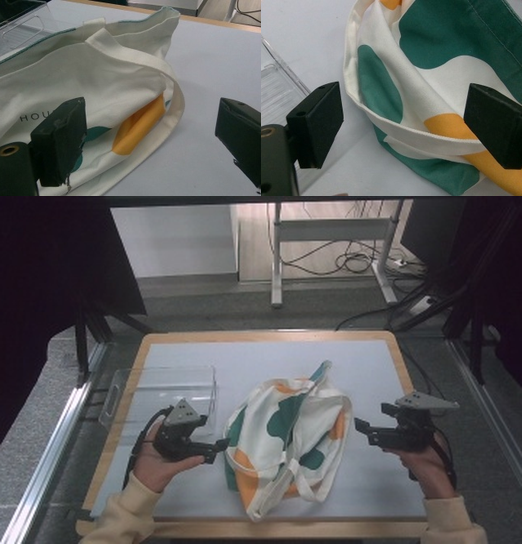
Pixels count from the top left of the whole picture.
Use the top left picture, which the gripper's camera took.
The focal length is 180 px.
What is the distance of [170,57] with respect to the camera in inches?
12.76

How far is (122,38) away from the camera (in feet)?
0.657

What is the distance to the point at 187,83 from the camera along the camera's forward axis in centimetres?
27.7

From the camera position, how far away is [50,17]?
39.0cm

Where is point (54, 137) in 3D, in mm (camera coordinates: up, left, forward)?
(-14, 27, 64)

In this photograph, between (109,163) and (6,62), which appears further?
(109,163)

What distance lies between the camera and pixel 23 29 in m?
0.461

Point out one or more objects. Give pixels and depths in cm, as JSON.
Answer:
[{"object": "loose strap", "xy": [175, 96], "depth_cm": 21.3}]

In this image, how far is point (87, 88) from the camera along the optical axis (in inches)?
8.17

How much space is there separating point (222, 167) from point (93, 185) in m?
0.144

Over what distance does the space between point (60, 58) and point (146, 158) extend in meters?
0.148

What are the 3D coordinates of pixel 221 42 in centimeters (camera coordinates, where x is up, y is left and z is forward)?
(10.5, -17.3, 33.0)

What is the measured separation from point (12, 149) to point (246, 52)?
0.357m

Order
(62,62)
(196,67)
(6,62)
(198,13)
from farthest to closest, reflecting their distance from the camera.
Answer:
(198,13), (196,67), (62,62), (6,62)

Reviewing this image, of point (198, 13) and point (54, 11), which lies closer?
point (54, 11)

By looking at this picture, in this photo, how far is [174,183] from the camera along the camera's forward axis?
0.189 meters

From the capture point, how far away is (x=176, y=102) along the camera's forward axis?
0.216 metres

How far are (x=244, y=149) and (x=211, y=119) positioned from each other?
0.168 meters
